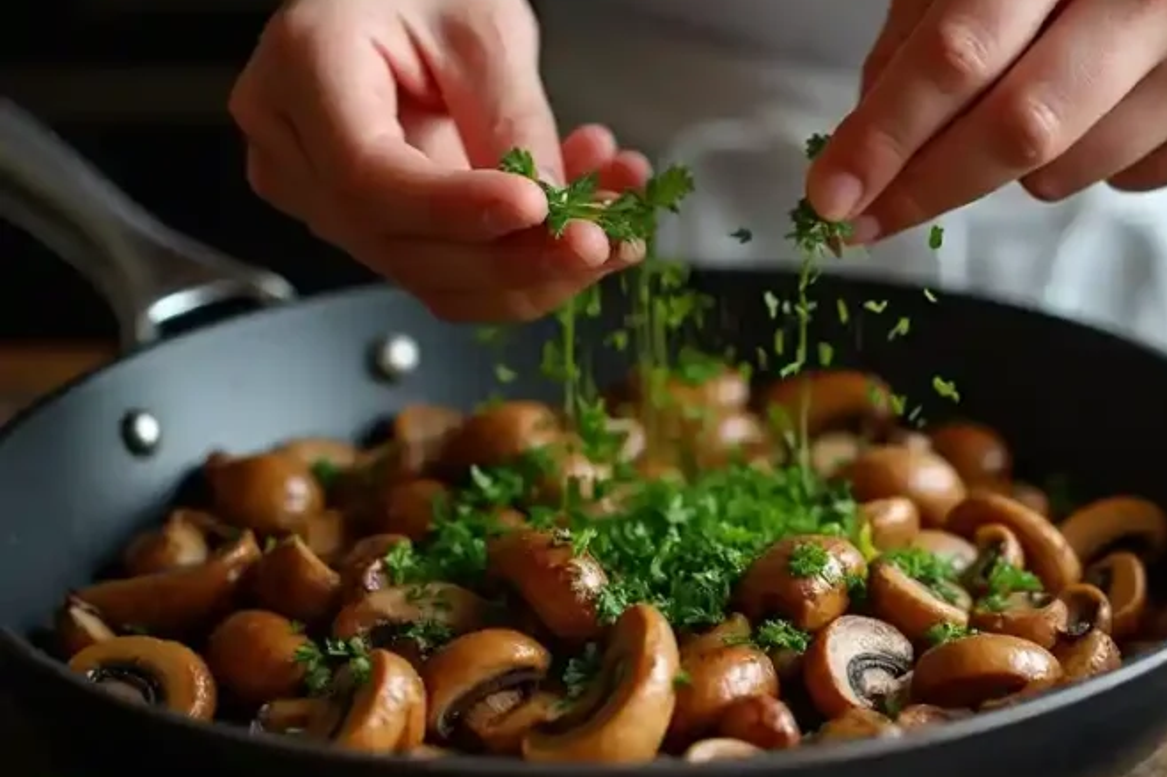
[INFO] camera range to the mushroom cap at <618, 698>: 782mm
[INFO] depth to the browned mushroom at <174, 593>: 881mm
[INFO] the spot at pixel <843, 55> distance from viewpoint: 1131mm
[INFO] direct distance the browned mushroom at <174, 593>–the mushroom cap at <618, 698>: 153mm
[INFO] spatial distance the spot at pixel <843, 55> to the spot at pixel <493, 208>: 311mm
